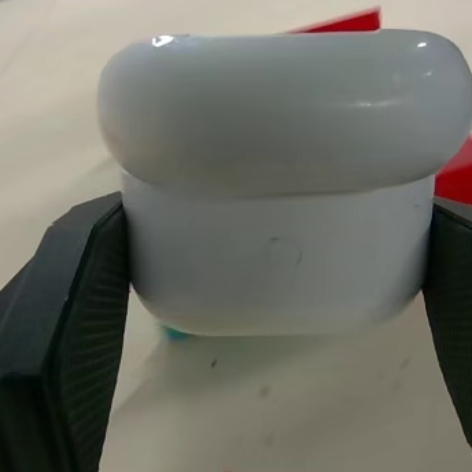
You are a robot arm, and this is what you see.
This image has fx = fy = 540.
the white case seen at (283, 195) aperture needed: 5.0 cm
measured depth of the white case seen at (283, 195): 8.0 cm
